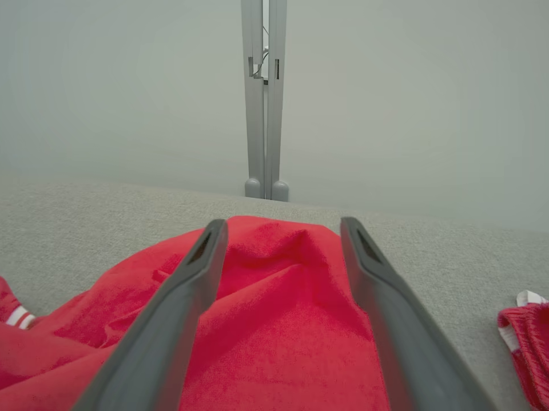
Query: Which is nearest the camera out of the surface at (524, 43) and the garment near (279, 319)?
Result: The garment near (279, 319).
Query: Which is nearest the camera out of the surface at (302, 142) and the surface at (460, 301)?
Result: The surface at (460, 301).
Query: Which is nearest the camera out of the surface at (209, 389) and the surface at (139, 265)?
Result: The surface at (209, 389).
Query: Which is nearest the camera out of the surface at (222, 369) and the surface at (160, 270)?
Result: The surface at (222, 369).
